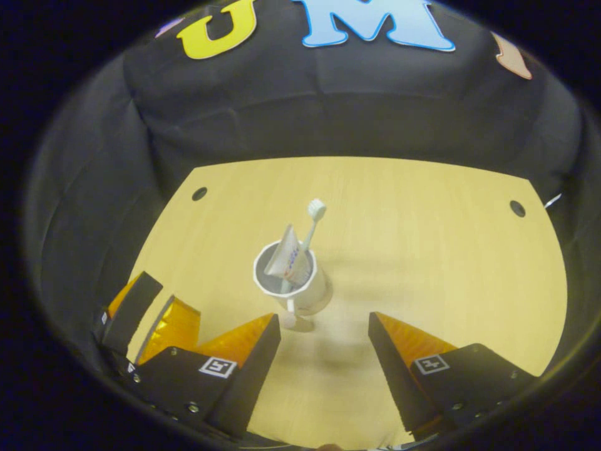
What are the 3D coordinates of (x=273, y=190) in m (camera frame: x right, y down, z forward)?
(-0.134, -0.195, 0.978)

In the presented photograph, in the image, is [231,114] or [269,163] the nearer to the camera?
[231,114]

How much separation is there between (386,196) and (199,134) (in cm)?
102.7

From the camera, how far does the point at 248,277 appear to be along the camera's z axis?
0.75 metres

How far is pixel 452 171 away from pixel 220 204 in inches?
48.11

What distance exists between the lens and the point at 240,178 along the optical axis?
3.734 feet

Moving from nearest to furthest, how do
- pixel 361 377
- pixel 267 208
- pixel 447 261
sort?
pixel 361 377 < pixel 447 261 < pixel 267 208

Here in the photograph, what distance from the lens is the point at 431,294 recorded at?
1.639ft

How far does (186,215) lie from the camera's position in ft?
3.72

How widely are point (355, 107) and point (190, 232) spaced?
110.6cm

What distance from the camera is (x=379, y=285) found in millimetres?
575

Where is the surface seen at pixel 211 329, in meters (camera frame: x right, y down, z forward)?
(-0.386, 0.480, 0.675)

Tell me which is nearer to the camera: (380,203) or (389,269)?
(389,269)

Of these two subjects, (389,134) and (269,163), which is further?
(269,163)

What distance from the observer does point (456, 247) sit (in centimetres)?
54.5

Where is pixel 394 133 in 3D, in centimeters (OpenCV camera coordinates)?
(41.4, -48.3, 75.4)

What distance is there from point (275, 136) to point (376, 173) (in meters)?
0.53

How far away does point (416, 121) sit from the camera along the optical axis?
25.94 inches

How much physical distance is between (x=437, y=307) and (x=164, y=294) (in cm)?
127.3

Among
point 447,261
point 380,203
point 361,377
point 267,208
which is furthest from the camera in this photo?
point 267,208

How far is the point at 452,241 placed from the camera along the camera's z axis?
560 millimetres

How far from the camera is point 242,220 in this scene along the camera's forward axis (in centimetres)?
93.9

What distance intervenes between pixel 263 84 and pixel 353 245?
841 mm
